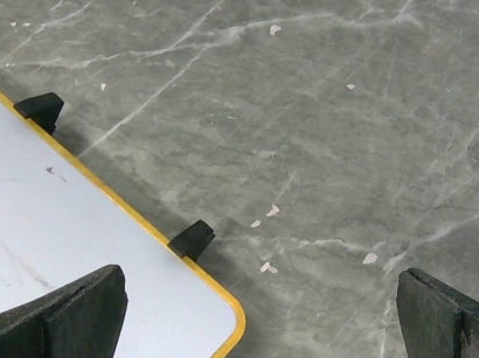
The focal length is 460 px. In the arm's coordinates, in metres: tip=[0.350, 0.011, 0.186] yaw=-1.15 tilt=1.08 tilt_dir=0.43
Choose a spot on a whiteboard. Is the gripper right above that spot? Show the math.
Whiteboard: at (4, 220)
Going straight down, the gripper lands at: (275, 293)
Gap right in the image ≈ -0.162 m
Gap up in the image ≈ 0.040 m
Image right, in the arm's axes = (cos(yaw), sin(yaw)) = (cos(-1.15), sin(-1.15)) = (0.408, -0.913)
Image up, in the arm's axes = (-sin(yaw), cos(yaw)) = (0.913, 0.408)
Move = gap right * image right + gap up * image up = -0.162 * (0.408, -0.913) + 0.040 * (0.913, 0.408) = (-0.030, 0.164) m
New position = tip + move = (0.350, 0.011) + (-0.030, 0.164) = (0.320, 0.175) m
Length of the move = sqrt((-0.030)^2 + 0.164^2) = 0.167 m
Lined up (within 0.02 m)? 0.167 >= 0.02, so no
